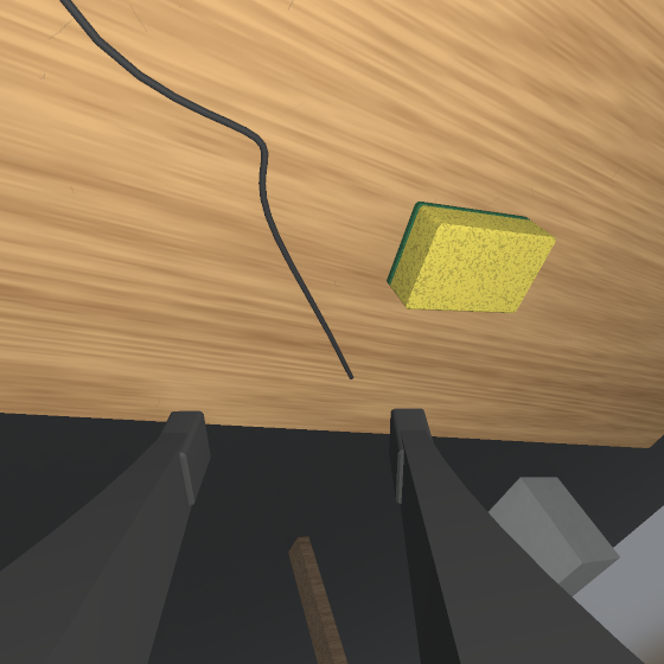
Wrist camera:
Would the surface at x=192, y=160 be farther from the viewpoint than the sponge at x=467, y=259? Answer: nope
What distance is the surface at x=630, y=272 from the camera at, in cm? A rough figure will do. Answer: About 45 cm.
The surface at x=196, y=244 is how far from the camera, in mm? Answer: The depth is 298 mm.
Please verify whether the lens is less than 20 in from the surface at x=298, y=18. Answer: yep
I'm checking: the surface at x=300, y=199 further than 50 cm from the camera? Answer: nope
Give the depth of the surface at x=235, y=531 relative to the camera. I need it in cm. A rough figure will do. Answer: Depth: 223 cm.
